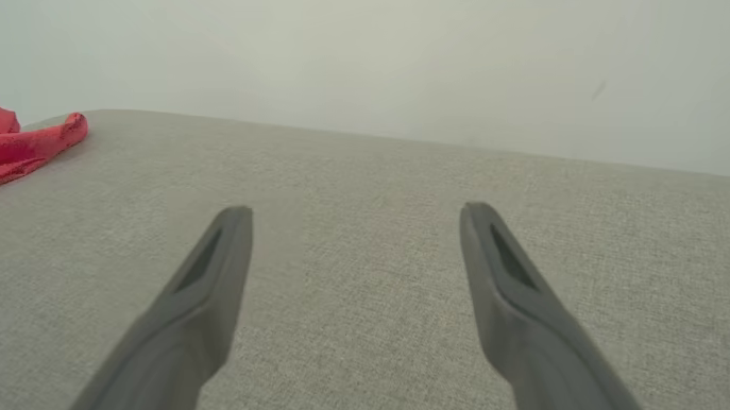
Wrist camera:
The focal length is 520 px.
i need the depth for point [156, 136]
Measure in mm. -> 501
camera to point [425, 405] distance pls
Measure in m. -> 0.184
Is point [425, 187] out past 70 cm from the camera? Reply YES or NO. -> NO
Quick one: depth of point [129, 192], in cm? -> 38.2
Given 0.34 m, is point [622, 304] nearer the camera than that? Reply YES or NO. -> YES
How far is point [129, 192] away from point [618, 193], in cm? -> 33.2
